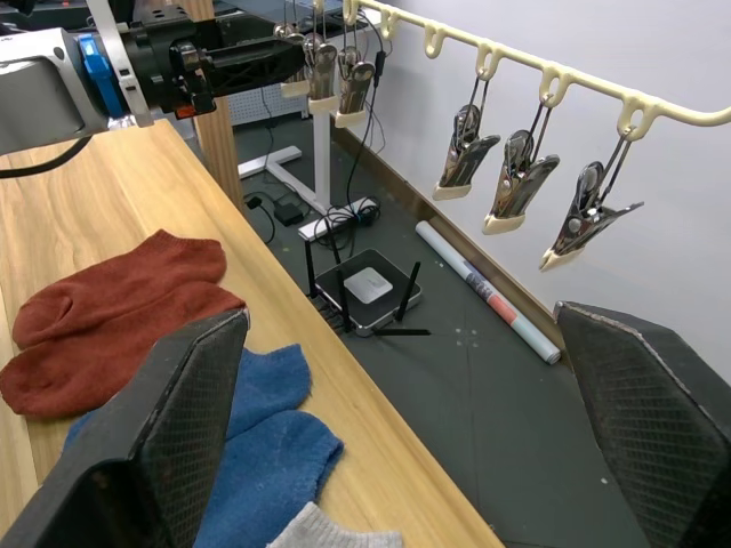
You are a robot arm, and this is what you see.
> How far away does pixel <209, 210> sit from the point where this was shot?
0.528 meters
> So which is further, pixel <85, 170> or pixel <99, 66>?
pixel <85, 170>
> Which one is farther, camera-wise: pixel <356, 298> or pixel <216, 267>?
pixel <356, 298>
> How far into the scene is pixel <644, 529>, counting from the camera?
0.072 meters
> Has pixel <265, 289> got more than 1 meter of space between it and the camera? Write 1 for yes and 0 for no.
0
